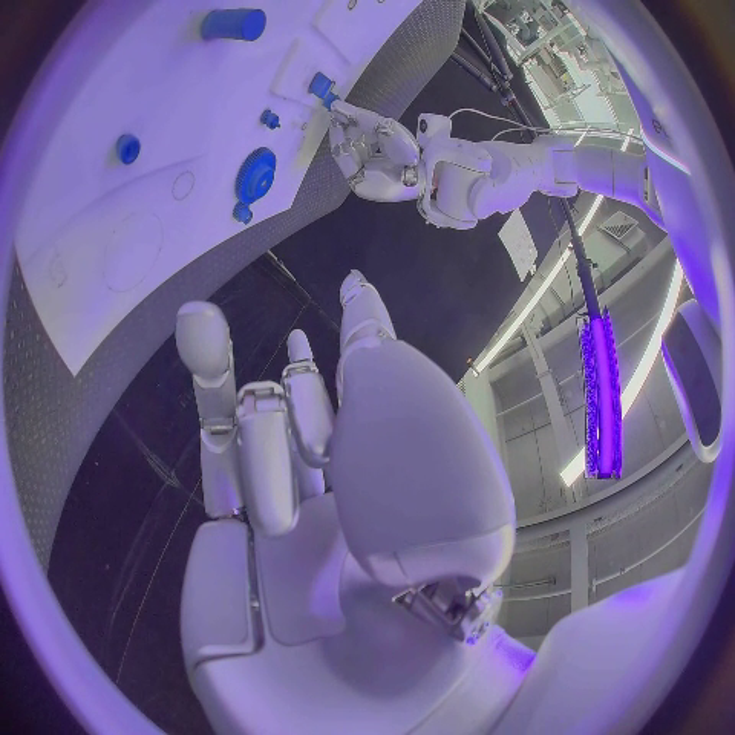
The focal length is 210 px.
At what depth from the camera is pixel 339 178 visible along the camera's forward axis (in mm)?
461

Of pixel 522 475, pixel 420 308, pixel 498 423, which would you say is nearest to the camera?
pixel 420 308

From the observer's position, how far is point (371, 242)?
873 millimetres

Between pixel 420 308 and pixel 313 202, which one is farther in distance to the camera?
pixel 420 308

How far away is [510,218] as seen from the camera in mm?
848

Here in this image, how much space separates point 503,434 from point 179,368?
3.266 meters

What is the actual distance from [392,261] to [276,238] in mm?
642

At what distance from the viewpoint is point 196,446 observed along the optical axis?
576 millimetres

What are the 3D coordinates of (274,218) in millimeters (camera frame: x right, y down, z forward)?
(-157, -219, 325)

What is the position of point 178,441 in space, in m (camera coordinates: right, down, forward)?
(-0.613, 0.201, 0.524)

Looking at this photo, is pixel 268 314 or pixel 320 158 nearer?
pixel 320 158

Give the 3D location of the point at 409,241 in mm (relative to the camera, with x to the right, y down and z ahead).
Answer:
(230, -472, 888)

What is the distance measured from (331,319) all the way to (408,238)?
0.478 meters

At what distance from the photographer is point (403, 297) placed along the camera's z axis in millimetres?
979

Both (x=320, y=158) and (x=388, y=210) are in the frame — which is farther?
(x=388, y=210)

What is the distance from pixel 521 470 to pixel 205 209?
9.857 ft

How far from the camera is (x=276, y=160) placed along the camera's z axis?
20.9 centimetres

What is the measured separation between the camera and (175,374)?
1.792ft

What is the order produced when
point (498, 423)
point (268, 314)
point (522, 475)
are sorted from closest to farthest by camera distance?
point (268, 314), point (522, 475), point (498, 423)

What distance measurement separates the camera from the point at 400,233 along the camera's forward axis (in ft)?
2.866

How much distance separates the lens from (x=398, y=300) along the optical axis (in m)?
0.983

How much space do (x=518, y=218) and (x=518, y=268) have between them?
0.776ft

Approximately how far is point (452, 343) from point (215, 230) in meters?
1.113
